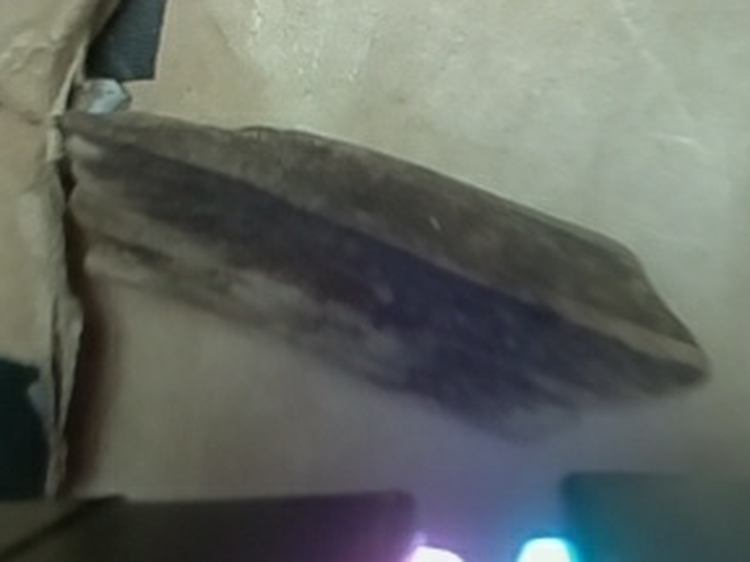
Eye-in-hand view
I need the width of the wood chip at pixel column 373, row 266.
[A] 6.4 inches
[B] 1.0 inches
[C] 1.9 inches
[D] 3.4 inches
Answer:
B
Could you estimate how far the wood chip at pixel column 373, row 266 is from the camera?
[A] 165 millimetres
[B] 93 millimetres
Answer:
B
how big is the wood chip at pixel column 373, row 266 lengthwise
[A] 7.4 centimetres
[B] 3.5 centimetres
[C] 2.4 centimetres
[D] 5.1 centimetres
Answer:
A
